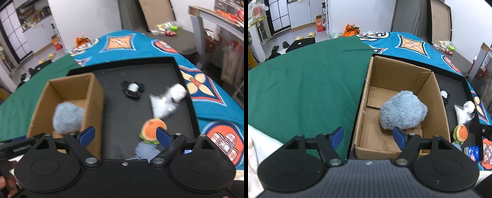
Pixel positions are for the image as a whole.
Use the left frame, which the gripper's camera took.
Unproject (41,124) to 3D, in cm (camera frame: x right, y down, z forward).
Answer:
(-21.2, 6.0, 22.7)

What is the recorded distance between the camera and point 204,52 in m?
0.479

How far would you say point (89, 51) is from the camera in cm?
53.9

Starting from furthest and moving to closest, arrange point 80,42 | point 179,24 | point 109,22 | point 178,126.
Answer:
point 109,22
point 80,42
point 179,24
point 178,126

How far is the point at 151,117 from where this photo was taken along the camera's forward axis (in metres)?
0.283

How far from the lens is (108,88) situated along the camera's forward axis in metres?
0.358

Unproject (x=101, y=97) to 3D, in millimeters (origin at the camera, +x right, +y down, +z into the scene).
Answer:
(-60, -6, 289)

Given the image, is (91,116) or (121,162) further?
(91,116)

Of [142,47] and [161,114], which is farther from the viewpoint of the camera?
[142,47]

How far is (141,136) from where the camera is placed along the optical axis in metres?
0.244

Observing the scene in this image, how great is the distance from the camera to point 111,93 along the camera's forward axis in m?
0.344

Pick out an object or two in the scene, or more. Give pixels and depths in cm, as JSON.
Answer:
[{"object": "black tray", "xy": [122, 109], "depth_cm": 30.7}, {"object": "black-and-white plush", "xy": [132, 90], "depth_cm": 31.5}, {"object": "burger plush", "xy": [152, 129], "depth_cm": 23.2}]

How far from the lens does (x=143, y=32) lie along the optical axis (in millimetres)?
683

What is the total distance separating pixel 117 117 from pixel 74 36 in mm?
1488

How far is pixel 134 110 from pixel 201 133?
0.196 m

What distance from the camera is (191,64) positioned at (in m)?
0.375

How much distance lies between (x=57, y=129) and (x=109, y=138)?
0.127m

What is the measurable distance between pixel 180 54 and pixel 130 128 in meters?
0.424
